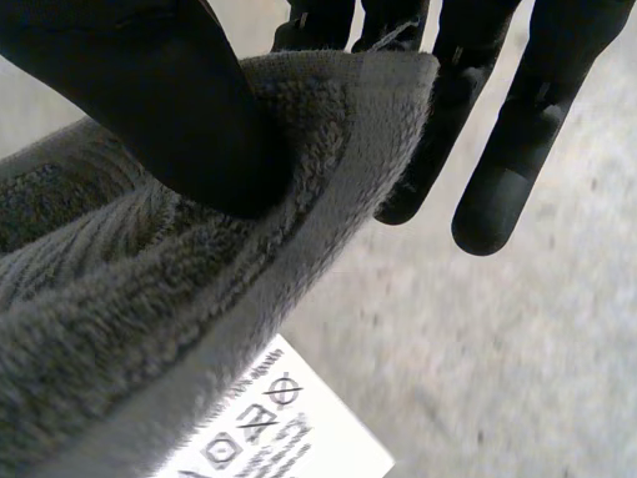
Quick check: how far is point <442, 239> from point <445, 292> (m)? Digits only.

0.071

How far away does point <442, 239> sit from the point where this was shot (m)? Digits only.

0.637

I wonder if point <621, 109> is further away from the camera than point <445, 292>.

Yes

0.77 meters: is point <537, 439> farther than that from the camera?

No

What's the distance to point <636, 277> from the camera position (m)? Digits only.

0.635

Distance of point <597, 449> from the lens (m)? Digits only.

0.563

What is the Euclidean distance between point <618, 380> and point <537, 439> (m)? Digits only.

0.132

